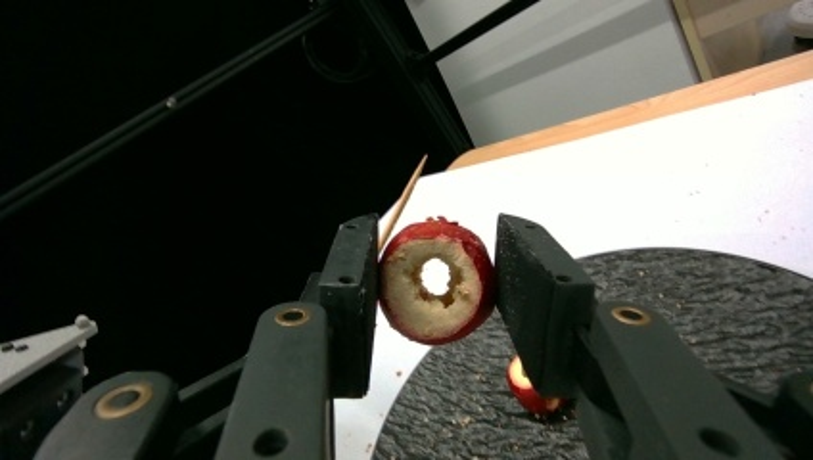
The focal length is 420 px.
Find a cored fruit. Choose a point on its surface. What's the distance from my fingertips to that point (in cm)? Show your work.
Where the fingertips would meet: pixel (438, 253), depth ~ 11.2 cm
Cored fruit: pixel (436, 317), depth ~ 10.0 cm
Forward = object depth - fingertip depth = 10.0 - 11.2 = -1.2 cm
Right of the fingertips ~ -0.1 cm
Down from the fingertips ~ 1.4 cm
Total distance = sqrt(forward**2 + right**2 + down**2) = sqrt((-1.2)**2 + (-0.1)**2 + 1.4**2) = 1.8 cm
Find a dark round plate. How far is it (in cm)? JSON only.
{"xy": [735, 301], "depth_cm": 17.0}
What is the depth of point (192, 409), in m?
0.06
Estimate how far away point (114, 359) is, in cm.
105.8
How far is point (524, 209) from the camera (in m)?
0.38
